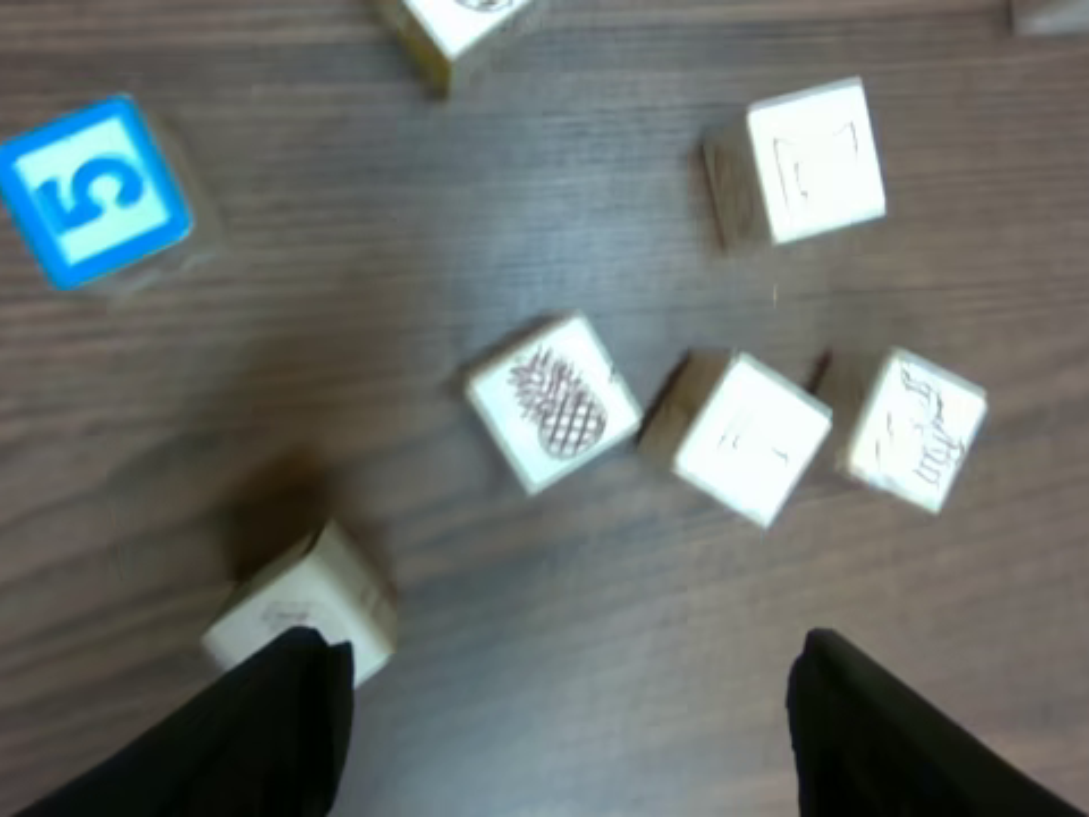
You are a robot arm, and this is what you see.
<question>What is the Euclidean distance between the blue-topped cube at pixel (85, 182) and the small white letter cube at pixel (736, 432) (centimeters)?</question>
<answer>14.8 centimeters</answer>
